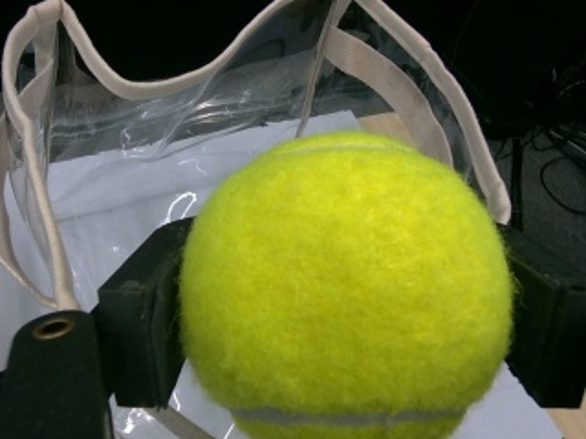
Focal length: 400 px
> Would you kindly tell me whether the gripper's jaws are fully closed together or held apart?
The jaws are held apart, with a ball between them.
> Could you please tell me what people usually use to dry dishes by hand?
A dish towel.
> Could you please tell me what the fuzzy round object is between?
The tennis ball is between the two black jaws of the gripper.
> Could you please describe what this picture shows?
A bright yellow tennis ball sits between the black jaws of a gripper, in front of a clear plastic bag-like item with cream fabric edging, with a white surface below and dark cables in the background.
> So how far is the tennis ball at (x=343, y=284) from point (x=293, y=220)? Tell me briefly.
Close to 1.2 centimeters.
